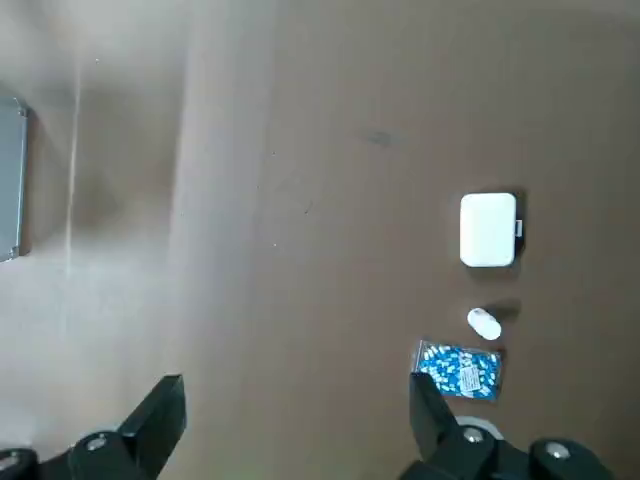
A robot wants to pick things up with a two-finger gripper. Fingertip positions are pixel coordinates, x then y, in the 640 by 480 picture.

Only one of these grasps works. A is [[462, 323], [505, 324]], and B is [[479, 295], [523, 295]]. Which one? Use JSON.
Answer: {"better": "A", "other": "misses"}

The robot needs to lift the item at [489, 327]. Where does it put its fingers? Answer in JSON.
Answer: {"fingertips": [[471, 334], [494, 310]]}

